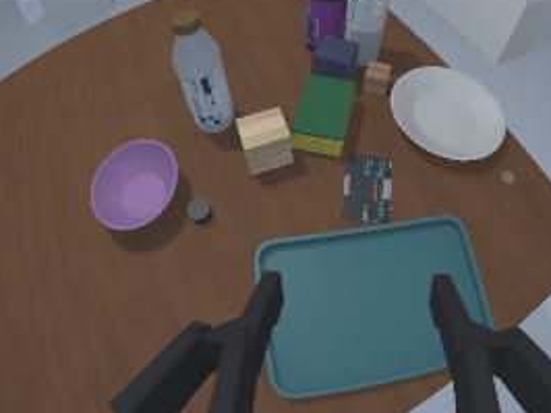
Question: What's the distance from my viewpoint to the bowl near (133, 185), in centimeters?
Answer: The bowl near (133, 185) sits 41.7 cm from the camera.

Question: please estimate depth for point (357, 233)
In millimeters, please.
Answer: Seen from the camera, point (357, 233) lies at a depth of 356 mm.

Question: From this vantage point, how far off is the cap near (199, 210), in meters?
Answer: In this image, the depth of the cap near (199, 210) is roughly 0.383 m.

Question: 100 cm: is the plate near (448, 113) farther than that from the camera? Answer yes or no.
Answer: No

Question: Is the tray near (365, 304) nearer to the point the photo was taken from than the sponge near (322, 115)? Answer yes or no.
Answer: Yes

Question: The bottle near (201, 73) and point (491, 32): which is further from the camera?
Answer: In terms of distance to the camera, between the bottle near (201, 73) and point (491, 32) the larger belongs to point (491, 32).

